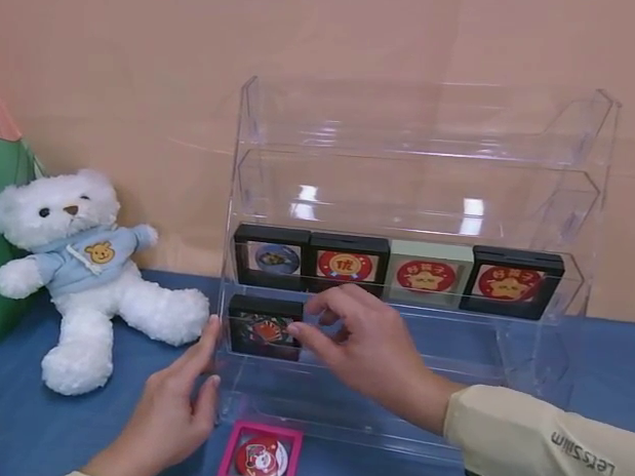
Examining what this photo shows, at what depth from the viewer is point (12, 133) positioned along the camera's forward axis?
58.0 centimetres

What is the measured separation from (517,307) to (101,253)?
466 millimetres

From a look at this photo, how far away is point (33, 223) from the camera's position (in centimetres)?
54.9

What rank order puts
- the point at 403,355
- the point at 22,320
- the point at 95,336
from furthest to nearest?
the point at 22,320 → the point at 95,336 → the point at 403,355

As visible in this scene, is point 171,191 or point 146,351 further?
point 171,191

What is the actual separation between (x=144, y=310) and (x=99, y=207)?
156 mm

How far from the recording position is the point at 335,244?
45.0cm

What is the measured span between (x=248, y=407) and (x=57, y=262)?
300 mm

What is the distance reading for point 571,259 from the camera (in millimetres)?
453

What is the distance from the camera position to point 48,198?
556mm

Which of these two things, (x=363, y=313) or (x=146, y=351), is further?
(x=146, y=351)

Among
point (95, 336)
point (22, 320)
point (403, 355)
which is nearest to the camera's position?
point (403, 355)

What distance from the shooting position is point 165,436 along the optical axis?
385 mm

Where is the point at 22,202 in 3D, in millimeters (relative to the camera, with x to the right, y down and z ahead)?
(-356, -48, 552)

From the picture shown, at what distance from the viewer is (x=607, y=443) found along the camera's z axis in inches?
12.20

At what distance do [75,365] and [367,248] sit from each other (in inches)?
13.05

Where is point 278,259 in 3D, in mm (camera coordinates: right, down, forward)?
(-38, 23, 469)

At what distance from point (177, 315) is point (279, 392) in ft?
0.515

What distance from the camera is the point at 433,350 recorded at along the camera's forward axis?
599 mm

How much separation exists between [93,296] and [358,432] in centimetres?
35.5

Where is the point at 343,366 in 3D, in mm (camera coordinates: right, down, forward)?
(21, 116, 400)

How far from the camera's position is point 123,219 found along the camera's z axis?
0.688 m

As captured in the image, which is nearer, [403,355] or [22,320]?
[403,355]
